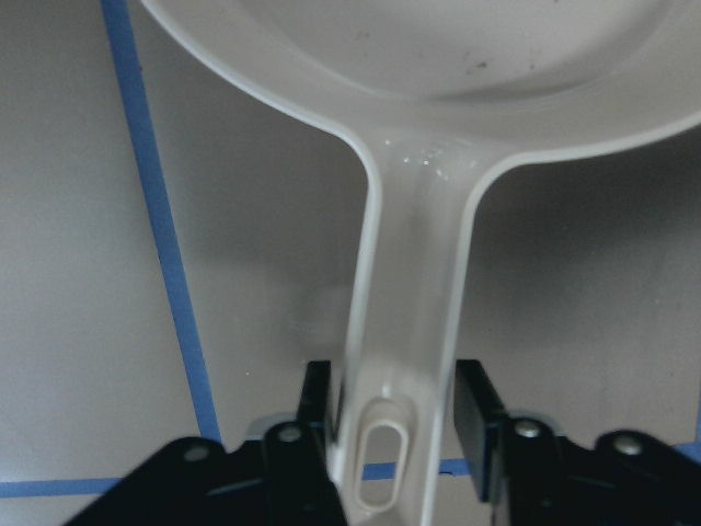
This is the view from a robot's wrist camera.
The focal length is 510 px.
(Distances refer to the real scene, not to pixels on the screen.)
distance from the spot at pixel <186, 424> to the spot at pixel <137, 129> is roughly 139 millimeters
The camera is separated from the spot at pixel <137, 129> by 204 millimeters.
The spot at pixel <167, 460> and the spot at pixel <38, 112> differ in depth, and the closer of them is the spot at pixel <167, 460>.
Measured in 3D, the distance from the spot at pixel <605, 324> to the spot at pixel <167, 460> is 192 millimeters.
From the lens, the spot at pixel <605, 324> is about 224 millimeters away.
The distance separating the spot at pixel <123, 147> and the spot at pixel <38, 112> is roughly 35 millimeters.
